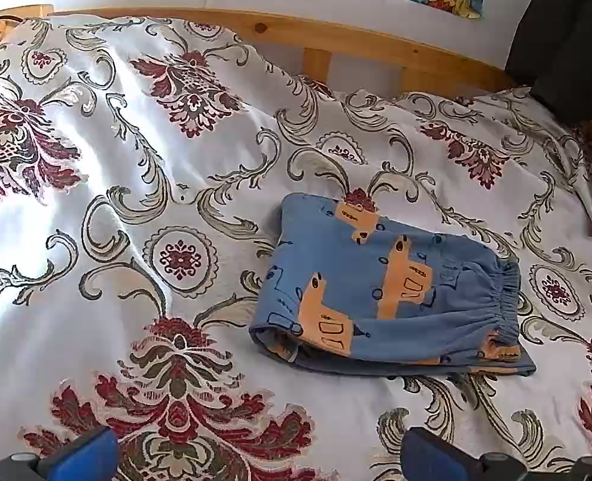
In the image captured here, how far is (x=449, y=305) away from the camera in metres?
0.335

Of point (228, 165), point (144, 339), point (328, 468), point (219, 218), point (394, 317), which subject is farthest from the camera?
point (228, 165)

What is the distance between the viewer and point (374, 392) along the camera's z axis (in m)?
0.274

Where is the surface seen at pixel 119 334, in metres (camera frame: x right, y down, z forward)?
(-0.119, 0.061, 0.278)

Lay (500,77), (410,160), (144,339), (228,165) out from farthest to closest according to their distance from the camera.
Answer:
(500,77), (410,160), (228,165), (144,339)

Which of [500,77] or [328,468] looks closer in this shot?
[328,468]

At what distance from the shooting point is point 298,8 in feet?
2.577

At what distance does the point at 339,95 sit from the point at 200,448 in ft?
2.258

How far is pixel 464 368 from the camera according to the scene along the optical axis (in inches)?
11.77

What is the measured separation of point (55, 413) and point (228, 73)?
0.524 meters

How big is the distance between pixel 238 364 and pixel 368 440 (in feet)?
0.317

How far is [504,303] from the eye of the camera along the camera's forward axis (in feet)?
1.117

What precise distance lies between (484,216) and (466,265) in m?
0.216

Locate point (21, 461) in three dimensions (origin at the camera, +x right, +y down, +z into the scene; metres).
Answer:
(-0.062, 0.047, 0.077)

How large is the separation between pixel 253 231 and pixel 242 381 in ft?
0.625

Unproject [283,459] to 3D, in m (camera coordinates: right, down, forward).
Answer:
(-0.005, 0.118, 0.221)

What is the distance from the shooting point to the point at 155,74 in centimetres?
50.5

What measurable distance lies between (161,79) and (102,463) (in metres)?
0.490

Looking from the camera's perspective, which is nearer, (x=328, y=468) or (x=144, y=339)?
(x=328, y=468)

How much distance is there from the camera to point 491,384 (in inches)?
11.78

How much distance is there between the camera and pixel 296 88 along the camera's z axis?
1.925ft

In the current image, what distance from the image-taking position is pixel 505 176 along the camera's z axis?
1.880 ft

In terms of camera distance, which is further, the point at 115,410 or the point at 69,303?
the point at 69,303
